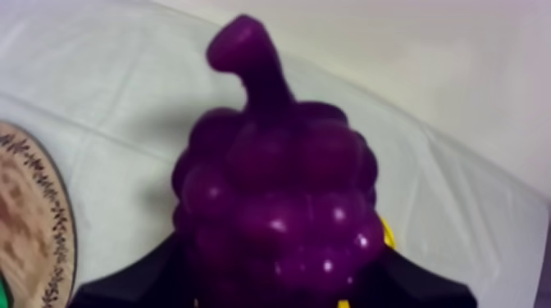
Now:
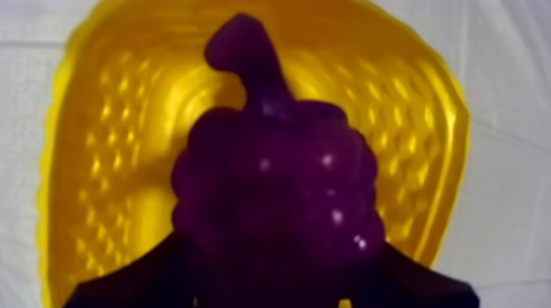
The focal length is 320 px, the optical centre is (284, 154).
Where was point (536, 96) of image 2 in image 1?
[457, 232]
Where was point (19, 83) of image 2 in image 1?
[143, 180]
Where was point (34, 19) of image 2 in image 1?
[161, 142]
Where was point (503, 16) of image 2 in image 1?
[439, 183]
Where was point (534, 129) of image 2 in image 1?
[453, 253]
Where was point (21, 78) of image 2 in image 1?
[146, 177]
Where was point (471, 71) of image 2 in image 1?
[410, 218]
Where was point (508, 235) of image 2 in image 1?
out of view
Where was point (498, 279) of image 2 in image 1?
out of view
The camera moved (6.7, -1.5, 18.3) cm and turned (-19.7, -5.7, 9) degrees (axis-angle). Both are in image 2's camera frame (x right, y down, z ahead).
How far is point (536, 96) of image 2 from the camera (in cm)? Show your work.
In image 1: (457, 232)
Lens distortion: too large to triangulate
Depth ~ 25.8 cm
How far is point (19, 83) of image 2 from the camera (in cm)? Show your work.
In image 1: (143, 180)
Lens distortion: too large to triangulate
Depth ~ 17.5 cm
